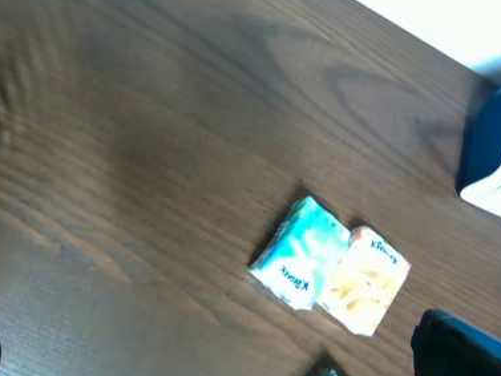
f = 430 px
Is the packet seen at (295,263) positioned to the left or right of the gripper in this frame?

For the packet seen at (295,263), it's right.

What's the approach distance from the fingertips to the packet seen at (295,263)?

198 millimetres.

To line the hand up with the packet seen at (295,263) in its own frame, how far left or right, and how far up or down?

It's 71 millimetres to the right and 127 millimetres down in the gripper's frame.

